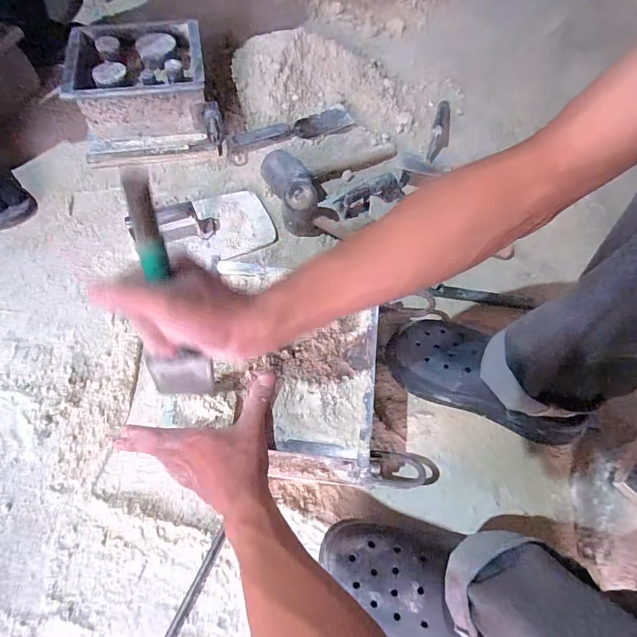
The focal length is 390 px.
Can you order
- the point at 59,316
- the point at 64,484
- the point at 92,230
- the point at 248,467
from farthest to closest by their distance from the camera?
the point at 92,230
the point at 59,316
the point at 64,484
the point at 248,467

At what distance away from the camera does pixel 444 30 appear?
3.580 ft

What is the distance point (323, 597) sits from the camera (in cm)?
22.8

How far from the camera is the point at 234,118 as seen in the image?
2.722 feet

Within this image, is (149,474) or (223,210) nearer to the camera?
(149,474)

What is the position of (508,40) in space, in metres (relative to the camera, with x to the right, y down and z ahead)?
(0.523, -0.764, 1.080)

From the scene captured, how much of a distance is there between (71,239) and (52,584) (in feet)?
1.68

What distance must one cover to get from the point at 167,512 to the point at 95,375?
224mm

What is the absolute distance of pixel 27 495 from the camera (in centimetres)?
50.8

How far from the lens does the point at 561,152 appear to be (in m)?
0.27

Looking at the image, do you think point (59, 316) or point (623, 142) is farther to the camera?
point (59, 316)

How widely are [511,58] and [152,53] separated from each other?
903 millimetres

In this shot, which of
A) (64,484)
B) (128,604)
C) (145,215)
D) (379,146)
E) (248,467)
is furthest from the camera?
(379,146)

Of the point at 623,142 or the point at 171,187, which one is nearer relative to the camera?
the point at 623,142

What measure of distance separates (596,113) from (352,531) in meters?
0.44

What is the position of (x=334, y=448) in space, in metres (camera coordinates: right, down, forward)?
(0.017, 0.138, 0.415)

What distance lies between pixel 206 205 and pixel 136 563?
557mm

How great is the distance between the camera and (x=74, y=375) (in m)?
0.57

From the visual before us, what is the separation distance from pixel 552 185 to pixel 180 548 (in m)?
0.55

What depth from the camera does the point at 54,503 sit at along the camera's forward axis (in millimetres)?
505

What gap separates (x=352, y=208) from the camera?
74.2cm

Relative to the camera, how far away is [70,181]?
0.75 meters

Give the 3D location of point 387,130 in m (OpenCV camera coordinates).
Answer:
(0.151, -0.409, 0.855)
